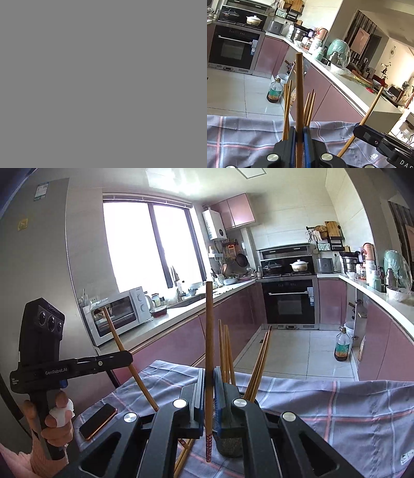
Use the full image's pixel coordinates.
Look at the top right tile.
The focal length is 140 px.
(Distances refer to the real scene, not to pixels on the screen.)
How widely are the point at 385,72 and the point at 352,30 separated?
86.29 inches

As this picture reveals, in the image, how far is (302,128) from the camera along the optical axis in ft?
0.372

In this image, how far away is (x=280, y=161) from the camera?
7.4cm

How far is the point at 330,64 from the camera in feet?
4.682

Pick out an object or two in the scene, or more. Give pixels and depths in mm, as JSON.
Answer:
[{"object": "brown chopstick", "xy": [299, 93], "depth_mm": 114}]

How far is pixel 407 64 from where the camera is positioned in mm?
4974

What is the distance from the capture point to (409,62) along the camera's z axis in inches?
195.89

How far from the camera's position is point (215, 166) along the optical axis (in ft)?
0.690

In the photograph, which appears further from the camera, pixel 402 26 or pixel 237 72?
pixel 402 26

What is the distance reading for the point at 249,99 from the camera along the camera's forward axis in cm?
170.1

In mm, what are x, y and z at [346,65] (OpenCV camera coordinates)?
(476, -250, 1797)

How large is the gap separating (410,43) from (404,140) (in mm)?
3052

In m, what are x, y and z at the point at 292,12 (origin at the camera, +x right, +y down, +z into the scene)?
(-0.334, -1.467, 2.542)

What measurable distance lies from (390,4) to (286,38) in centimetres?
215.2

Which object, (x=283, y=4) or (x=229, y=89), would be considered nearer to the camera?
(x=229, y=89)

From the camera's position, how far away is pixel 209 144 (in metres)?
0.250

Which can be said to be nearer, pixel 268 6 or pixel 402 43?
pixel 268 6

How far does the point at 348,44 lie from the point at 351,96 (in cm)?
306.4
